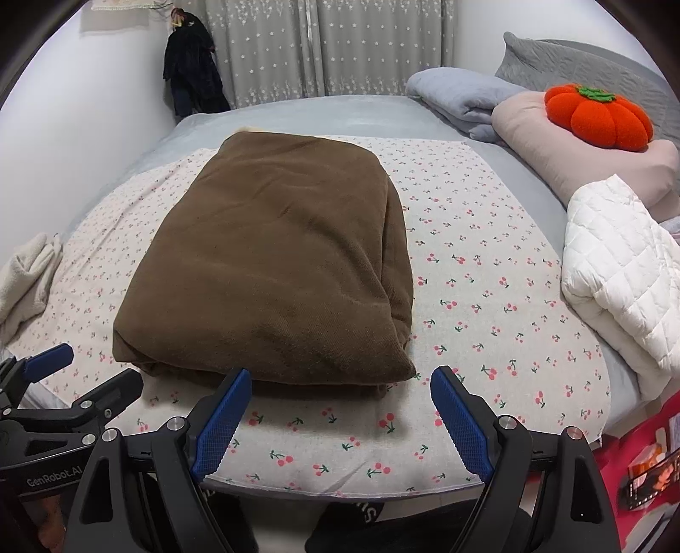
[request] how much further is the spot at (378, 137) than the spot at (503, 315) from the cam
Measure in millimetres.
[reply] 382 mm
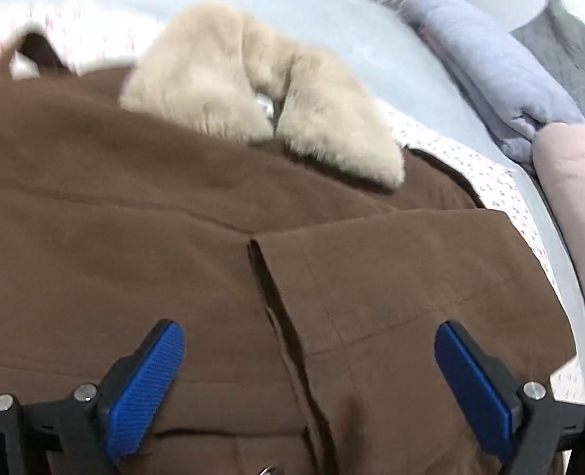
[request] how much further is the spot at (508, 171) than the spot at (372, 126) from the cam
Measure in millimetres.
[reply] 290 mm
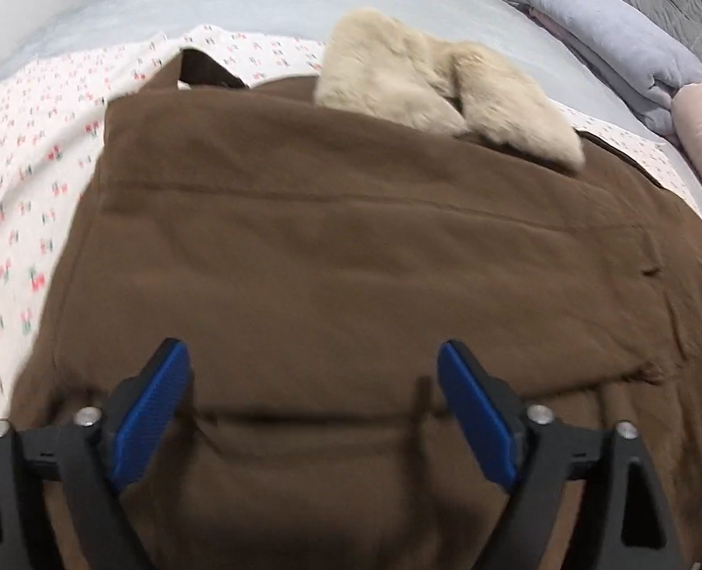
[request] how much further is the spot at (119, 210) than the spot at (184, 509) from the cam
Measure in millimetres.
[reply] 53 mm
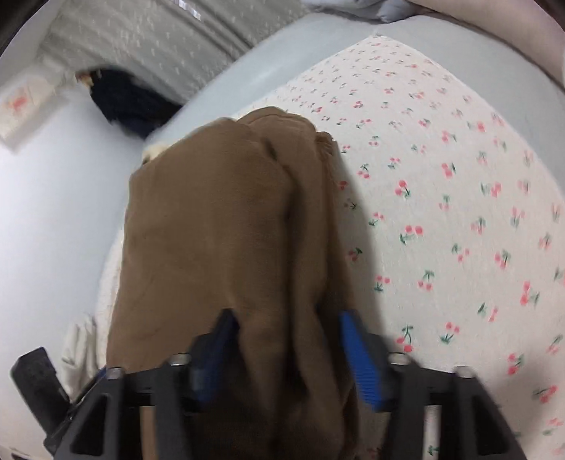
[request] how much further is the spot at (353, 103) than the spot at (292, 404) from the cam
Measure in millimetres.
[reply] 172 mm
